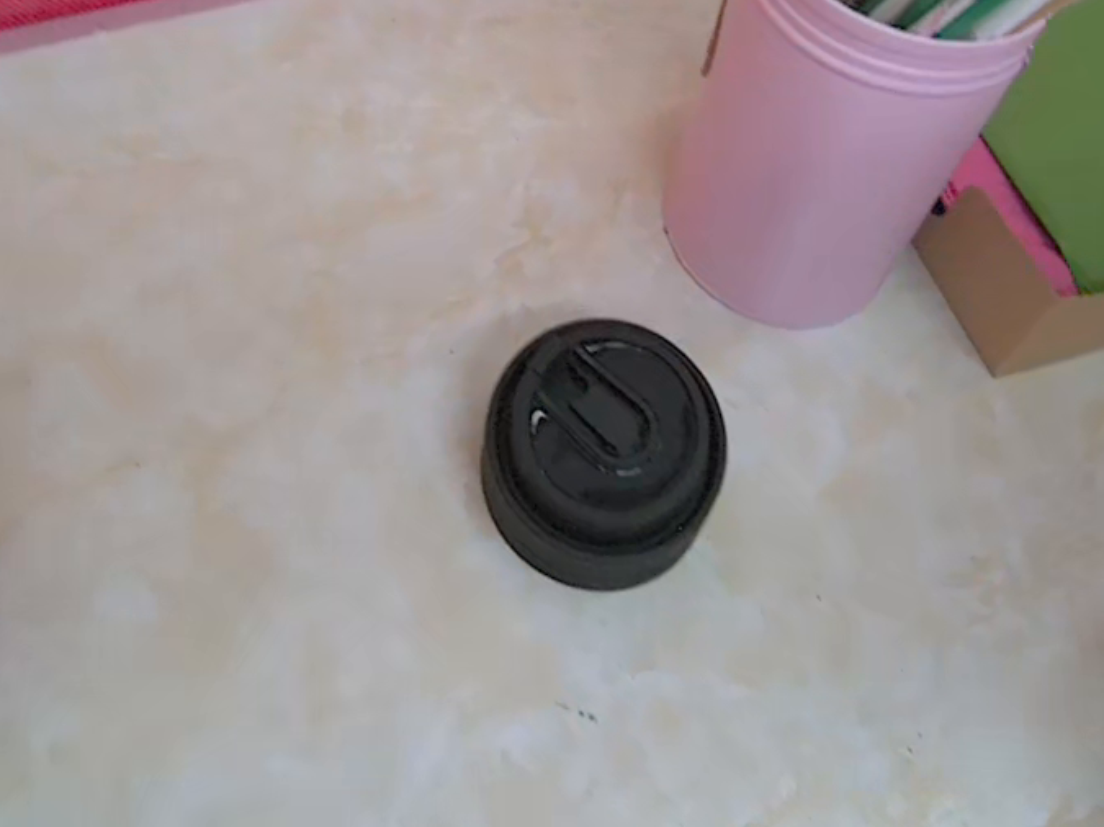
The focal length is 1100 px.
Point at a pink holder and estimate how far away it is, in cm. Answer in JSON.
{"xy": [839, 113], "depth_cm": 38.1}
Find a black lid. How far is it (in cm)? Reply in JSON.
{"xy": [601, 420], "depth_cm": 39.4}
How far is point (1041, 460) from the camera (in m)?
0.458
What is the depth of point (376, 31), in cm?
53.9
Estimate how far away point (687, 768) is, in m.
0.372
